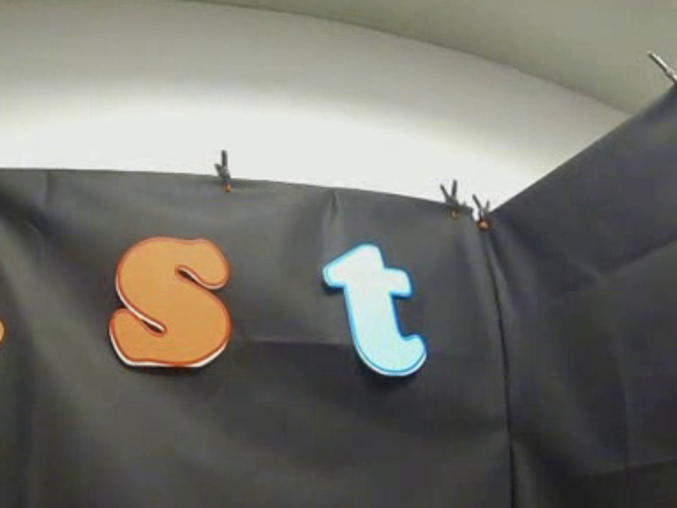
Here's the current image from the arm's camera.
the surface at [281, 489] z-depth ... 29.3 inches
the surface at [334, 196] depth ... 42.4 inches
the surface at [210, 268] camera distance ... 34.5 inches
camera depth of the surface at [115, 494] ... 25.0 inches
